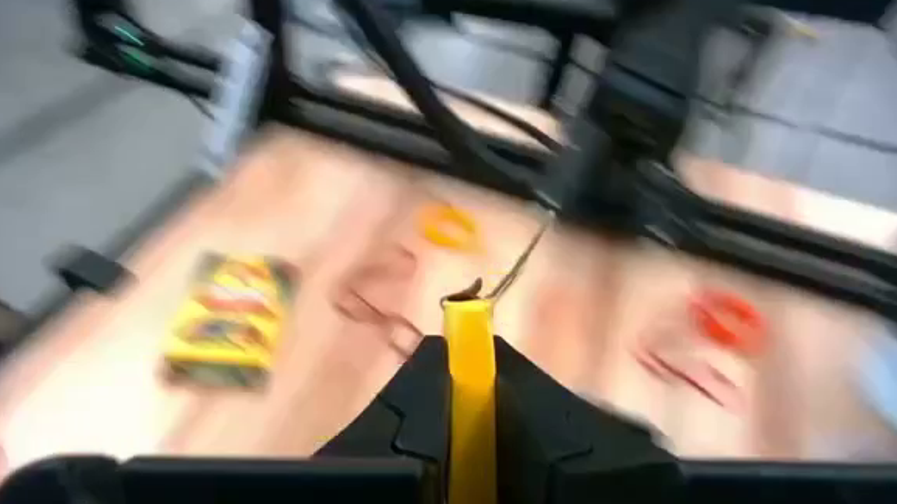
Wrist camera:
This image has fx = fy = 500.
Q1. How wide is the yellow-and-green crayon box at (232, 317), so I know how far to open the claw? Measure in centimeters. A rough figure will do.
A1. 8 centimeters

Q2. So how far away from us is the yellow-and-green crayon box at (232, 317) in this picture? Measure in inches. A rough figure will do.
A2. 15 inches

